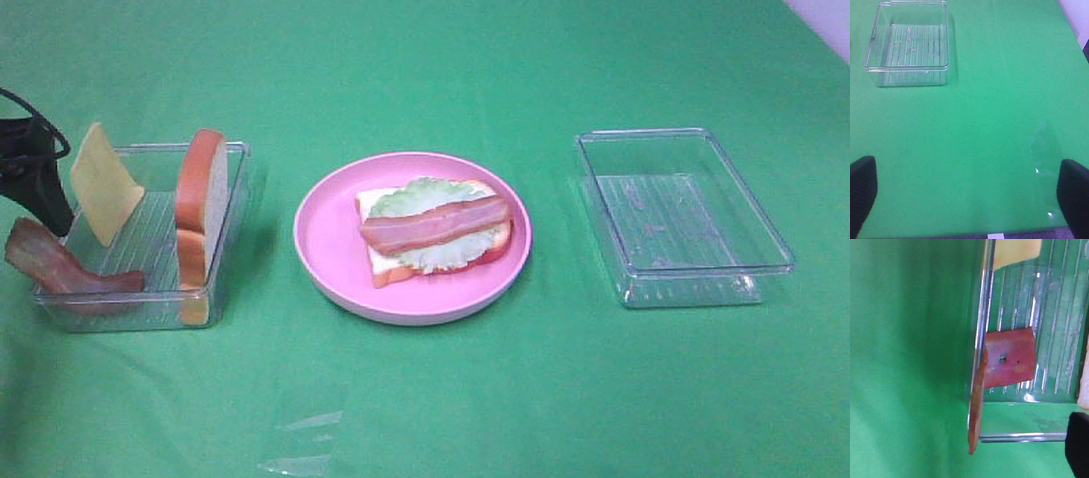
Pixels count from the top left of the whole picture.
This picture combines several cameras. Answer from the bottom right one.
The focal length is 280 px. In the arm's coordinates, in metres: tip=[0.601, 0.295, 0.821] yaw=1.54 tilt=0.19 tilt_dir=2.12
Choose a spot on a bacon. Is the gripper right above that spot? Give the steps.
Bacon: pixel (1006, 358)
Spot straight below the gripper: (932, 371)
Gap right in the image ≈ 0.056 m
Gap up in the image ≈ 0.009 m
Image right, in the arm's axes = (cos(yaw), sin(yaw)) = (cos(1.54), sin(1.54)) = (0.031, 1.000)
Image up, in the arm's axes = (-sin(yaw), cos(yaw)) = (-1.000, 0.031)
Move = gap right × image right + gap up × image up = 0.056 × (0.031, 1.000) + 0.009 × (-1.000, 0.031) = (-0.007, 0.056) m
Target = tip + move = (0.601, 0.295) + (-0.007, 0.056) = (0.594, 0.351) m
Length of the move = √((-0.007)² + 0.056²) = 0.056 m
Lined up (within 0.02 m)? 0.056 ≥ 0.02, so no
